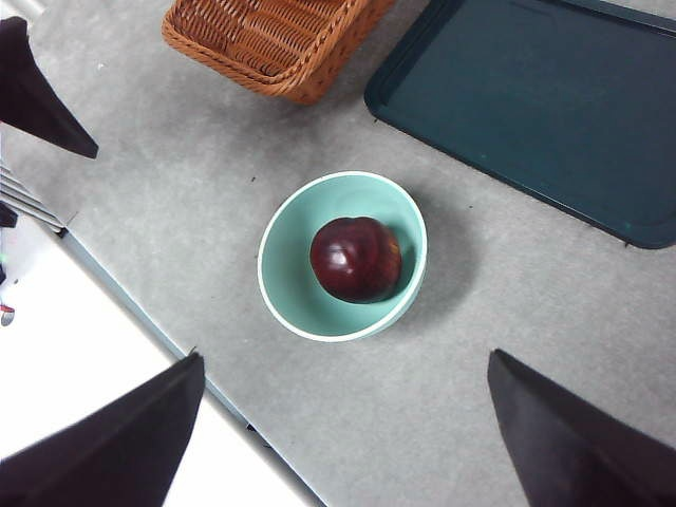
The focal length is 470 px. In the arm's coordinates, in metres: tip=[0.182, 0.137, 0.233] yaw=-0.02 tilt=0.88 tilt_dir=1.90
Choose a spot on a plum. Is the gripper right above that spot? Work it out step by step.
Plum: pixel (356, 259)
Spot straight below the gripper: (468, 433)
Gap right in the picture: about -0.051 m
Gap up in the picture: about 0.100 m
Picture right, in the arm's axes = (cos(yaw), sin(yaw)) = (cos(-0.02), sin(-0.02)) = (1.000, -0.020)
Picture up, in the arm's axes = (-sin(yaw), cos(yaw)) = (0.020, 1.000)
Move = gap right * picture right + gap up * picture up = -0.051 * (1.000, -0.020) + 0.100 * (0.020, 1.000) = (-0.049, 0.101) m
Target = tip + move = (0.182, 0.137) + (-0.049, 0.101) = (0.133, 0.238) m
Distance to move = sqrt((-0.049)^2 + 0.101^2) = 0.112 m
Lined up (within 0.02 m)? 0.112 >= 0.02, so no
